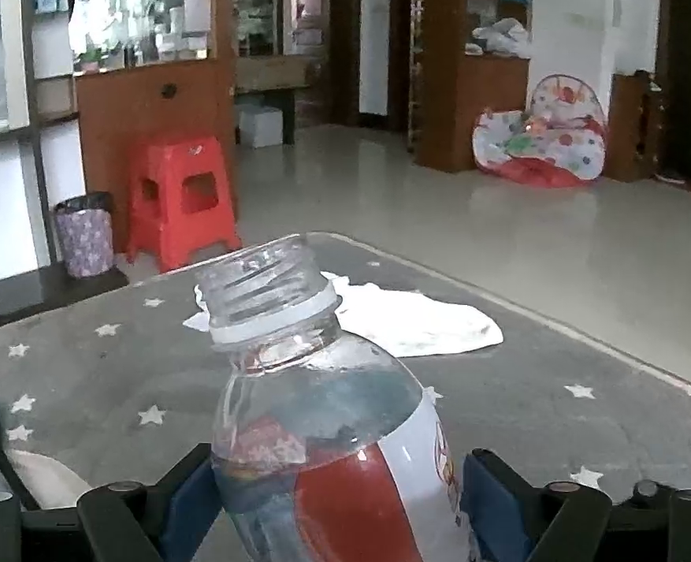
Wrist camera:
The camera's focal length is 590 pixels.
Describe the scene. A gripper holds an open clear bottle with a red and white label above a dark grey surface patterned with pale stars. A crumpled white cloth lies behind the bottle. Further back is a room with a shiny floor, brown wooden furniture, a red stool and a small patterned bin.
which of the spot at pixel x=403, y=35 and the tabletop near x=624, y=424 does the camera see from farther away The spot at pixel x=403, y=35.
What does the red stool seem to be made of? Plastic
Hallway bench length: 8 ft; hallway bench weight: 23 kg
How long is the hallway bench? The hallway bench is 8 ft long.
